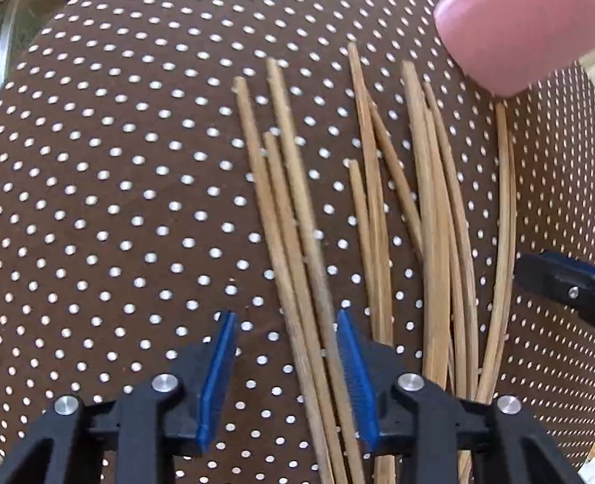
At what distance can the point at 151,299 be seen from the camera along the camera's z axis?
0.419 ft

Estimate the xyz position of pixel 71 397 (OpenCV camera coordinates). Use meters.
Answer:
(-0.055, 0.039, 0.062)

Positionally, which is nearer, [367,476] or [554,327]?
[367,476]

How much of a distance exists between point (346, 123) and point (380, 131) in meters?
0.017

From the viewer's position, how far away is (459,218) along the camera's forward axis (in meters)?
0.155

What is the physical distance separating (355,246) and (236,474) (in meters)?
0.124

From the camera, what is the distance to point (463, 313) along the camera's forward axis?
153 millimetres

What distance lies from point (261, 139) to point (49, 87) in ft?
0.367

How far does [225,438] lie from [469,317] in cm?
13.3

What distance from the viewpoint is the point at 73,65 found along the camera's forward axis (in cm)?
12.1

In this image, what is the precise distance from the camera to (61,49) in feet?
0.391

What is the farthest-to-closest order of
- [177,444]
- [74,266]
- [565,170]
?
1. [565,170]
2. [74,266]
3. [177,444]

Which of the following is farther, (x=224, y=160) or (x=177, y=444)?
(x=224, y=160)

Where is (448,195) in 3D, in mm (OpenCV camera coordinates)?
(78, -23, 159)

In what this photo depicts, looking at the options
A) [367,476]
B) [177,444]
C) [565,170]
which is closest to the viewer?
[177,444]

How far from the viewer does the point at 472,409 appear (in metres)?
0.071

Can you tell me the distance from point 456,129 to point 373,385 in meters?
0.147

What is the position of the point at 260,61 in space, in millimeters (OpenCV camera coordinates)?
(-17, -85, 142)

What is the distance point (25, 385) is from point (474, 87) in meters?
0.297

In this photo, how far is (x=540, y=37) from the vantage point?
116 millimetres

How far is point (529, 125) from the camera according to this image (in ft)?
0.599

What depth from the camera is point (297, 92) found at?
147 mm

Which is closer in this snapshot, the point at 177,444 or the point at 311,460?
the point at 177,444
